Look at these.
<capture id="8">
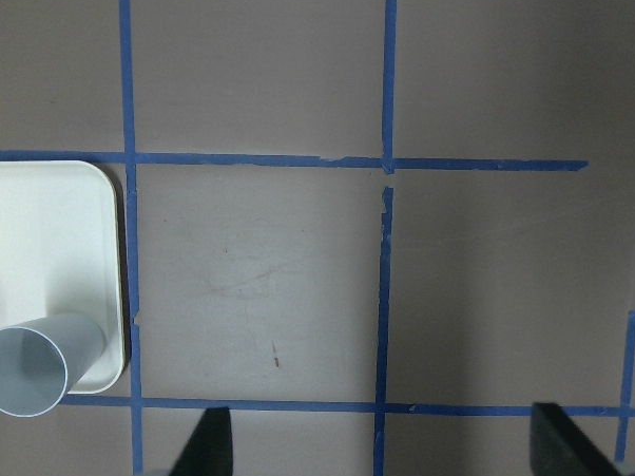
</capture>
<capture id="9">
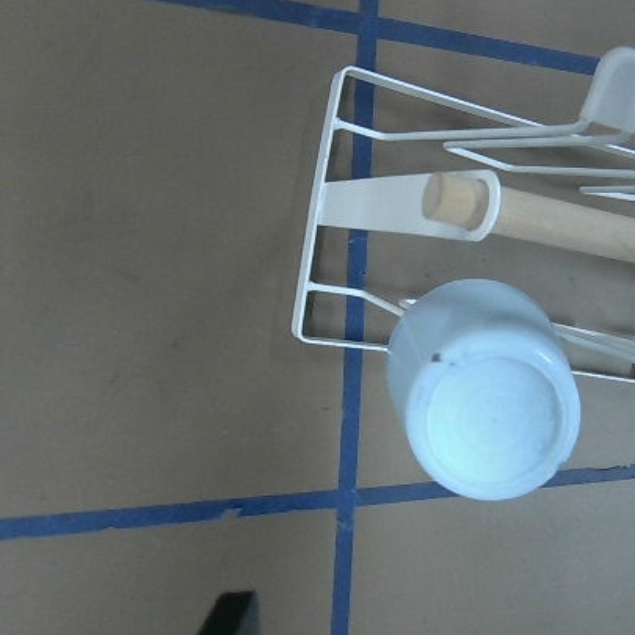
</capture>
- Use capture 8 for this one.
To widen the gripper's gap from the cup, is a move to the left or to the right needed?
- right
